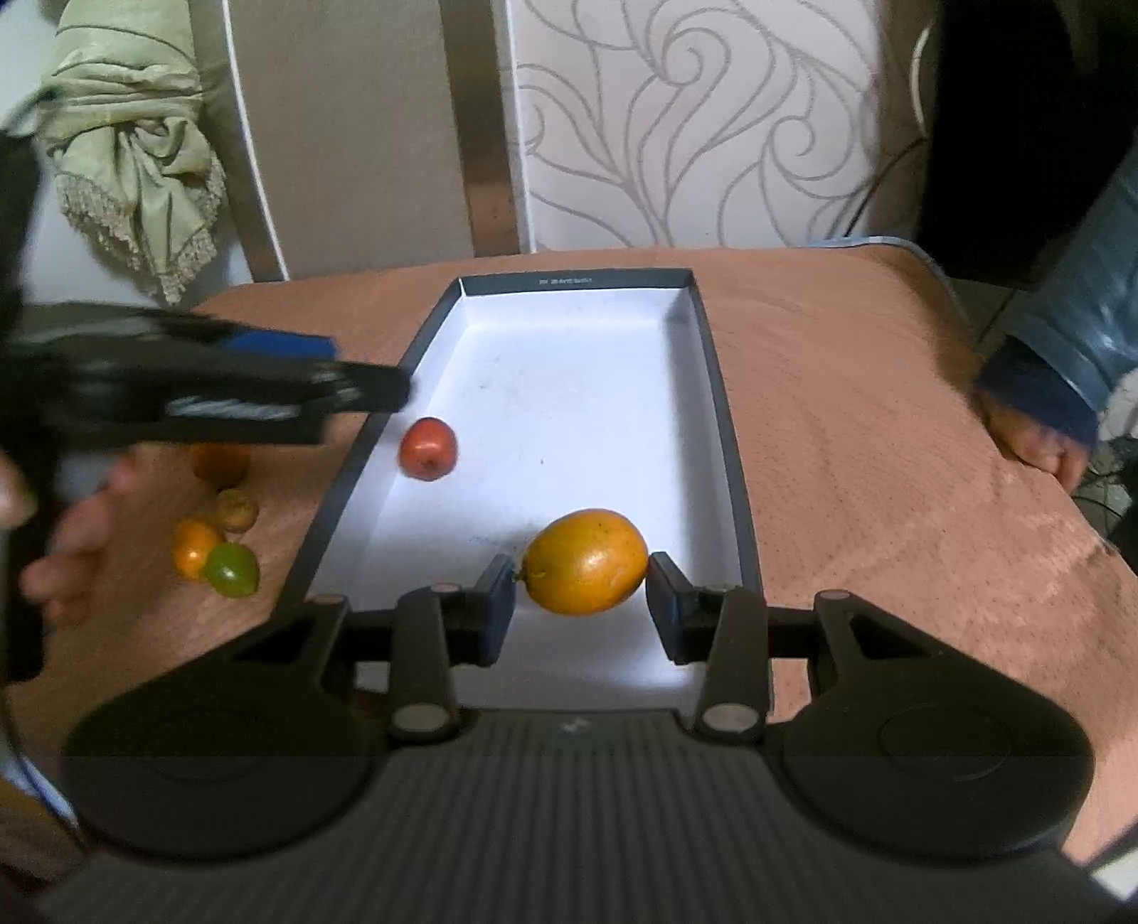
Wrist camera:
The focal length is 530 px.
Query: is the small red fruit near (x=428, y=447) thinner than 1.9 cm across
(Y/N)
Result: N.
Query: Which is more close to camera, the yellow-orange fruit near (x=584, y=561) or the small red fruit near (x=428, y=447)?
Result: yellow-orange fruit
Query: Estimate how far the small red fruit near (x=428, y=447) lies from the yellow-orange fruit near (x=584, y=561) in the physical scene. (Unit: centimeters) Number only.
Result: 14.8
